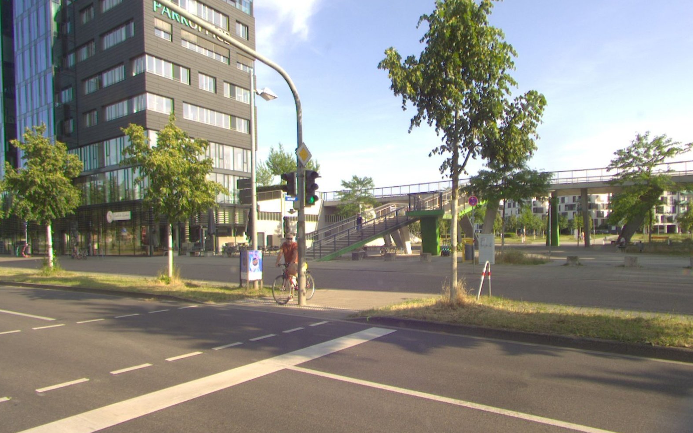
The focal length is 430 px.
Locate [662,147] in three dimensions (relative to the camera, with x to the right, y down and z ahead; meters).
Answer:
(23.51, -4.95, 31.22)

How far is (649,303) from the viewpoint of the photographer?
10.6 meters

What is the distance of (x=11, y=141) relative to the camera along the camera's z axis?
1881 cm

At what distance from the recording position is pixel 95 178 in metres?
45.2

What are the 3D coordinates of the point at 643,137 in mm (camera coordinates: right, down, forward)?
(22470, -5721, 31885)

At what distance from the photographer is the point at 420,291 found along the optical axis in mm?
13476

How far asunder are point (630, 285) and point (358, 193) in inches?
1438

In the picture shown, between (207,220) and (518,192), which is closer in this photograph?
(518,192)

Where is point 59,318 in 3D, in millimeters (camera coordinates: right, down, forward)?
(-5805, 1992, 8912)

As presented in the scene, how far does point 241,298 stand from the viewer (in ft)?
38.0

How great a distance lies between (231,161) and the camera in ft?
154

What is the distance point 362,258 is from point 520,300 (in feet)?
54.3

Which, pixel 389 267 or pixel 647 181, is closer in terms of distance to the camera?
pixel 389 267

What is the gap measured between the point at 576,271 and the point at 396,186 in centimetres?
3479

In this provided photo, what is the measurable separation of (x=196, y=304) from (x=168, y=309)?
975 mm

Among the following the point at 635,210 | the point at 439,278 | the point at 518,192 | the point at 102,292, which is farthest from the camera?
the point at 635,210

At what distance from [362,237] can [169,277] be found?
17968 mm

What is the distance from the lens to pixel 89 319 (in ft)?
28.5

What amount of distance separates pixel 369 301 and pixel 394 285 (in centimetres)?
422

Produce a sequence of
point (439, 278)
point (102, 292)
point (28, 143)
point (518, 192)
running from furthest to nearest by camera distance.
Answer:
1. point (518, 192)
2. point (28, 143)
3. point (439, 278)
4. point (102, 292)

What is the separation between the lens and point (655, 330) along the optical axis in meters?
6.17

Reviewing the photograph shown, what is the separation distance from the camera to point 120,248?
42.1m

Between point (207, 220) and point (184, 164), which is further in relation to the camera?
point (207, 220)
